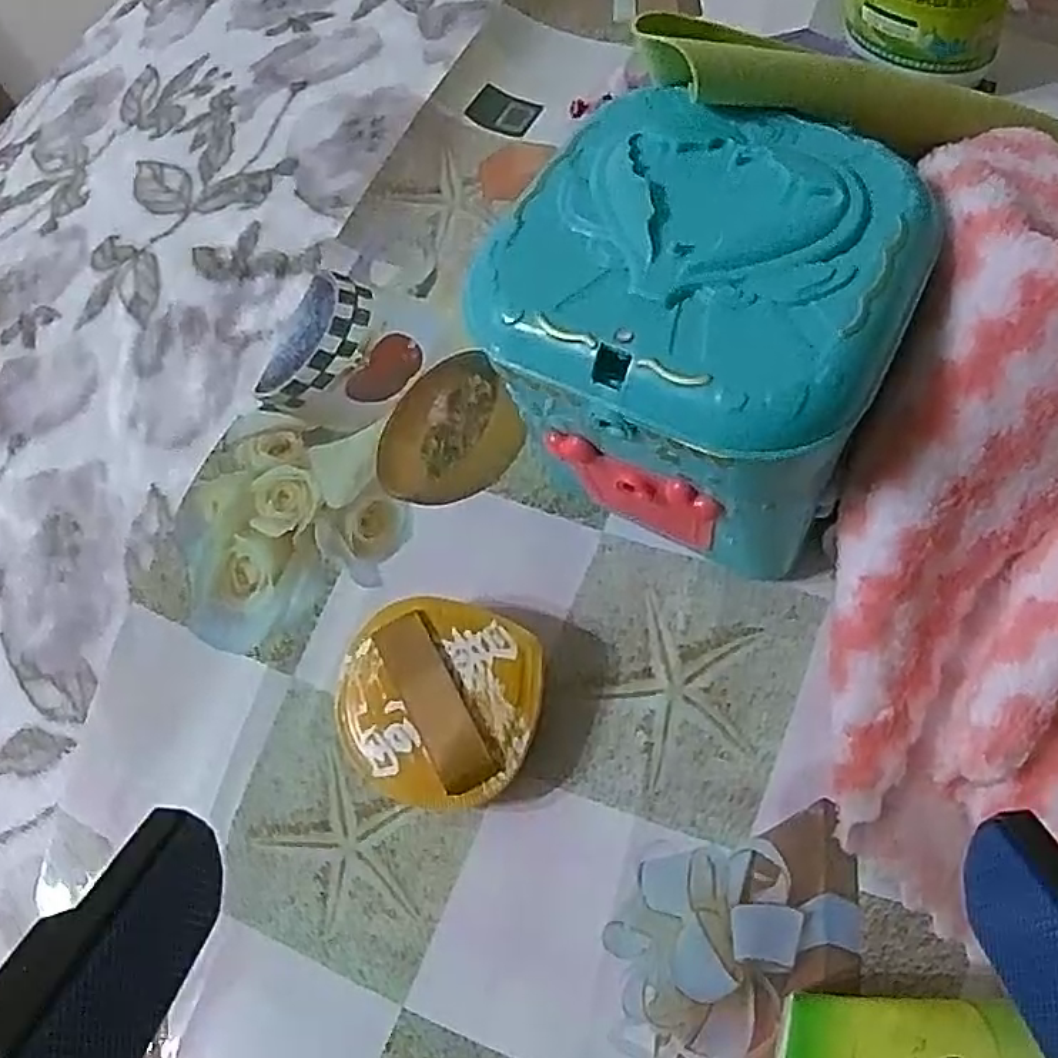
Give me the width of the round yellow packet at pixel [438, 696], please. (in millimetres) That'd be about 50mm.
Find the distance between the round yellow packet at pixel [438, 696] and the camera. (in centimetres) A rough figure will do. That's 20cm.
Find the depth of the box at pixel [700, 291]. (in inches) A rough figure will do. Depth: 6in.
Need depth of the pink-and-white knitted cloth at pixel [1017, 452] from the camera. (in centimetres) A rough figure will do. About 16cm.
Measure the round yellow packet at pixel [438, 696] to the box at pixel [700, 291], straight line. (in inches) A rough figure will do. Around 4in.
